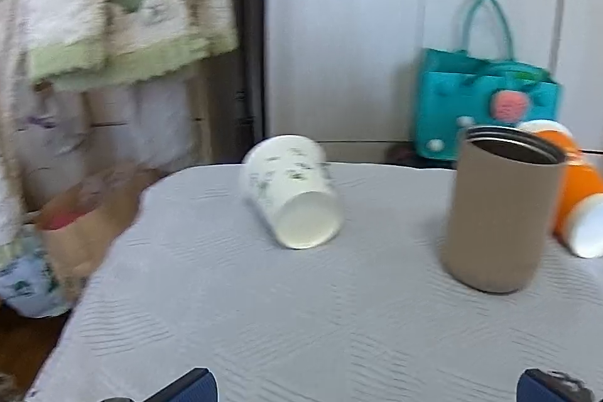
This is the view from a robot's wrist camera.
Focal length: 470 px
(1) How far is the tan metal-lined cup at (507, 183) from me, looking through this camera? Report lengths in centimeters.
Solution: Roughly 27.6 cm.
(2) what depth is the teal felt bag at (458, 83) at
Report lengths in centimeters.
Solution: I'd estimate 84.5 cm.
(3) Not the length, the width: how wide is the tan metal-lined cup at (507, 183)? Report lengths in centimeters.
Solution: My estimate is 7.0 cm.
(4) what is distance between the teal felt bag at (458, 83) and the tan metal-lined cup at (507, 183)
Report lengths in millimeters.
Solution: Around 648 mm.
